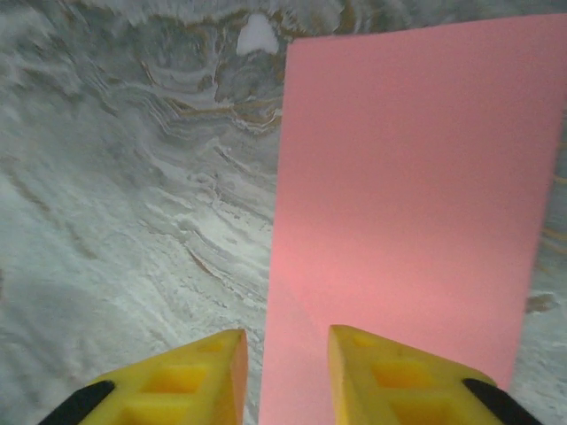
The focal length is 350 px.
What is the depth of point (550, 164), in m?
0.112
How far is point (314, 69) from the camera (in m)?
0.144
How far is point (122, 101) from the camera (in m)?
0.194
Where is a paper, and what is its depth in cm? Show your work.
Pixel: (420, 133)
Opposite edges: (276, 209), (539, 229)
Size in pixels = √((539 − 276)² + (229 − 209)²) = 264 px
Real size ≈ 9.9 cm
Distance = focal length × real size / size in pixels = 350 × 9.9 / 264 = 13.1 cm
